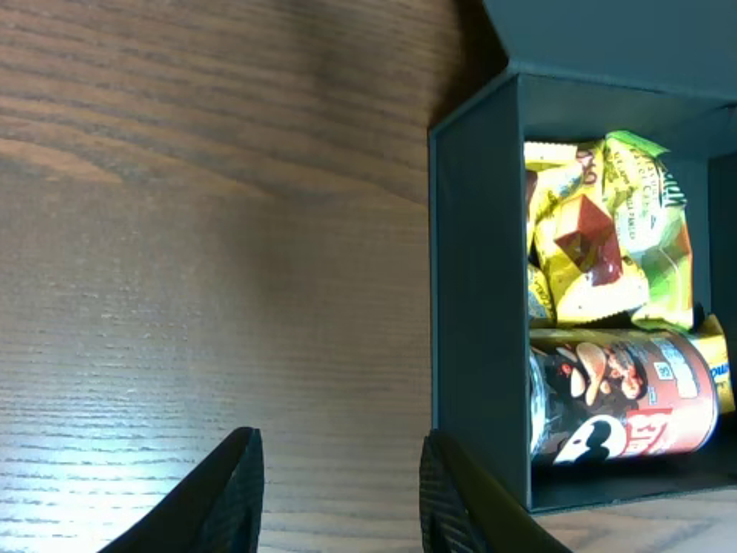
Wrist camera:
Would a person facing the camera need to reach to their left to get the box at pixel (688, 71)? Yes.
Should someone behind the camera, looking the same way, grab the dark lid with their left or right hand if they want to reach across their body? Left.
To tap the dark lid on the edge farthest from the gripper, which edge should the gripper aim for, left or right as seen by the camera? Right.
